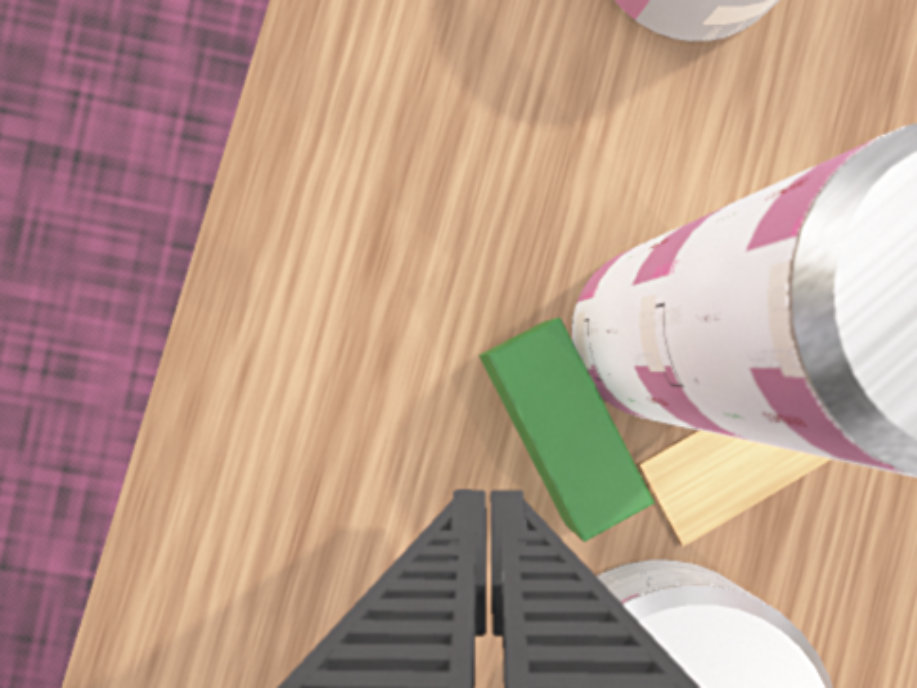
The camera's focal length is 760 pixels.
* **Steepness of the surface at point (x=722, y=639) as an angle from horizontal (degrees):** 0
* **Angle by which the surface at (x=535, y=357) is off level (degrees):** 0
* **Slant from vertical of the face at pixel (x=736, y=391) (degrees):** 0
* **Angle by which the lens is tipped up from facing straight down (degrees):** 6
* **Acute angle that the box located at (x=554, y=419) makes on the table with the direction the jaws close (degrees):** 63
